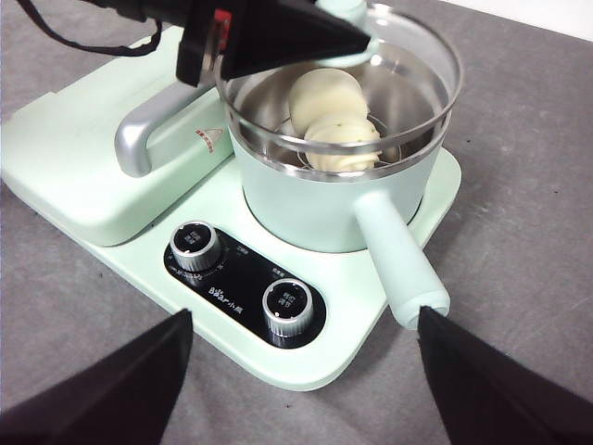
How long is a straight line from the fingertips to the smooth bun at 323,95 (cm)? Round it. Reply in plain English.
The fingertips are 23cm from the smooth bun at 323,95.
How long is a straight line from the fingertips to the steamer at 306,218 (cm)? Round it. Reply in plain English.
The fingertips are 16cm from the steamer at 306,218.
